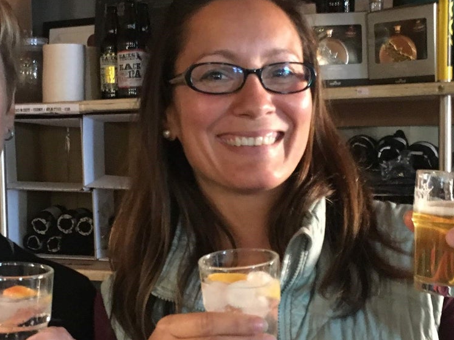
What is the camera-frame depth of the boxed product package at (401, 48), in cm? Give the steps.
Opposite edges: (402, 6), (402, 83)
True span parallel to the image plane ≈ 30.9 cm
Span in pixels = 83 − 6 = 77 px
Focal length ≈ 620 px
Depth = focal length × true span ÷ span in pixels = 620 × 30.9 ÷ 77 = 248.8 cm
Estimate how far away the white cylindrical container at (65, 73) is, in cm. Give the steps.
Opposite edges: (63, 43), (63, 102)
True span parallel to the image plane ≈ 28.8 cm
Span in pixels = 102 − 43 = 59 px
Depth = focal length × true span ÷ span in pixels = 620 × 28.8 ÷ 59 = 302.6 cm
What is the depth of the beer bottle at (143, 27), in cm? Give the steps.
Opposite edges: (143, 2), (145, 52)
True span parallel to the image plane ≈ 24.1 cm
Span in pixels = √((145 − 143)² + (52 − 2)²) = 50 px
Depth = focal length × true span ÷ span in pixels = 620 × 24.1 ÷ 50 = 298.8 cm
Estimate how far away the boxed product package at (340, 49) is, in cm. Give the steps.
Opposite edges: (337, 13), (337, 86)
True span parallel to the image plane ≈ 31.2 cm
Span in pixels = 86 − 13 = 73 px
Depth = focal length × true span ÷ span in pixels = 620 × 31.2 ÷ 73 = 265.0 cm
